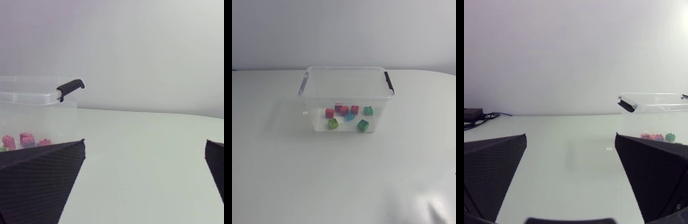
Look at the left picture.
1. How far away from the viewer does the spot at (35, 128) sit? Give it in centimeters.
32.5
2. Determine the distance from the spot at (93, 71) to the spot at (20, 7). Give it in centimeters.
47.3
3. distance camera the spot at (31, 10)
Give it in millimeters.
746
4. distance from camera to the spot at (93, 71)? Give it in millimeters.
791
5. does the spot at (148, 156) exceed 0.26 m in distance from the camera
yes
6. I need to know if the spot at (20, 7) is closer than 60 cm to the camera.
no
